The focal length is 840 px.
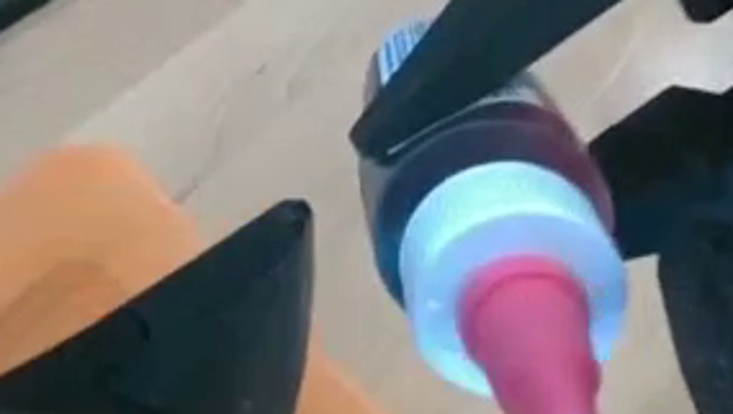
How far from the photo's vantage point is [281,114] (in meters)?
0.34

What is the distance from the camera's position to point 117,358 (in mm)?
69

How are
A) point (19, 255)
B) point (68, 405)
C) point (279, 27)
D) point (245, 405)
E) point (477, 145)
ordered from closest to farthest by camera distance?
point (68, 405) → point (245, 405) → point (477, 145) → point (19, 255) → point (279, 27)

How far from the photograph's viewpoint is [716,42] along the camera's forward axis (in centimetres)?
43.3

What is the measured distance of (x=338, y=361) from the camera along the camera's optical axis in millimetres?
307

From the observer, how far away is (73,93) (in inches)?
12.44

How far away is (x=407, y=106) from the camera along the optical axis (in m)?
0.13

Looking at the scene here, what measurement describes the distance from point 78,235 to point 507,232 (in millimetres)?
226

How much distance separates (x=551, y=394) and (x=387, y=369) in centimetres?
23.0

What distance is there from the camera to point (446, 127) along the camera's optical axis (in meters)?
0.13

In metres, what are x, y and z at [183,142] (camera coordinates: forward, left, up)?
(0.321, 0.069, 0.025)

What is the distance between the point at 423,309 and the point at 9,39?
26.8cm

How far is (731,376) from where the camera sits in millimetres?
88

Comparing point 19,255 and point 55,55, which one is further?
point 55,55

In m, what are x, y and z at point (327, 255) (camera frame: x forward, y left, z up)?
(0.320, 0.014, -0.018)

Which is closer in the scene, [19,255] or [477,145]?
[477,145]

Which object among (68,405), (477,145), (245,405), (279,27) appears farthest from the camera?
(279,27)

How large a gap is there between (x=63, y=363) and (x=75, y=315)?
0.23m

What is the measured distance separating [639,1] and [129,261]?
0.29 m

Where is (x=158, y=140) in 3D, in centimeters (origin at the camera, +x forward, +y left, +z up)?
(31.8, 7.9, 2.6)

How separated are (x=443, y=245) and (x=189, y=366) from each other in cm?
4.0

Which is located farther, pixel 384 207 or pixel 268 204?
pixel 268 204

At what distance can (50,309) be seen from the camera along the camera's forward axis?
0.931 feet
